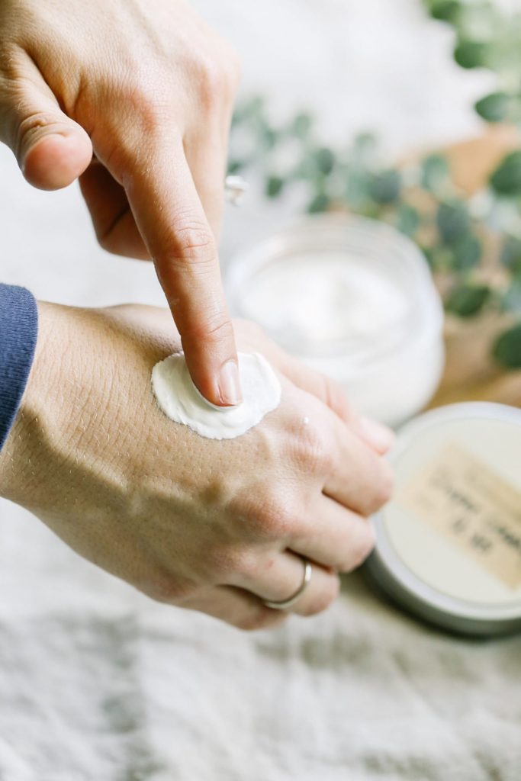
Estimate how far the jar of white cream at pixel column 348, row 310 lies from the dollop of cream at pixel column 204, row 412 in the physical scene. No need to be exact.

15 centimeters

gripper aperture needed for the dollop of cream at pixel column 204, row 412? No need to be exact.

4 centimeters

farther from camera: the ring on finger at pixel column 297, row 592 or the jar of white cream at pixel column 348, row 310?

the jar of white cream

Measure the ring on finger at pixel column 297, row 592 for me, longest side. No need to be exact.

2 centimeters

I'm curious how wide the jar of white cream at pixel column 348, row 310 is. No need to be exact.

9 centimeters

